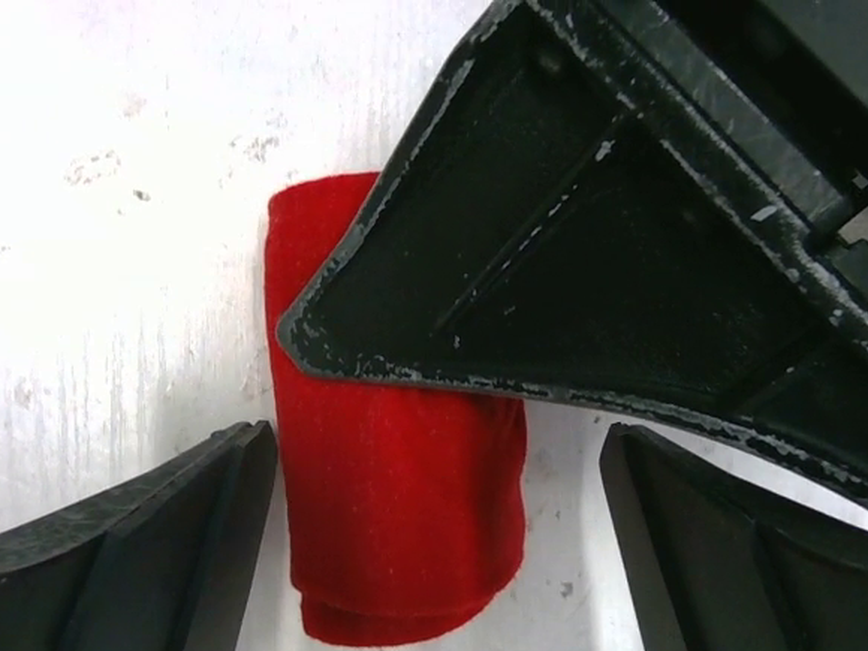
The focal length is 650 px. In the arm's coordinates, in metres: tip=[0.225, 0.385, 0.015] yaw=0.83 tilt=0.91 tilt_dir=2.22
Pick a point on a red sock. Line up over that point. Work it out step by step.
Red sock: at (403, 457)
Going straight down, the gripper lands at: (435, 438)
Offset right in the image ≈ -0.011 m
Offset up in the image ≈ -0.001 m
Image right, in the arm's axes = (cos(yaw), sin(yaw)) = (cos(0.83), sin(0.83)) = (0.675, 0.738)
Image up, in the arm's axes = (-sin(yaw), cos(yaw)) = (-0.738, 0.675)
Move = offset right × image right + offset up × image up = -0.011 × (0.675, 0.738) + (-0.001) × (-0.738, 0.675) = (-0.007, -0.009) m
Target = tip + move = (0.225, 0.385) + (-0.007, -0.009) = (0.218, 0.376) m
Length of the move = √((-0.007)² + (-0.009)²) = 0.011 m
Lined up before the move (within 0.02 m)? 0.011 < 0.02, so yes
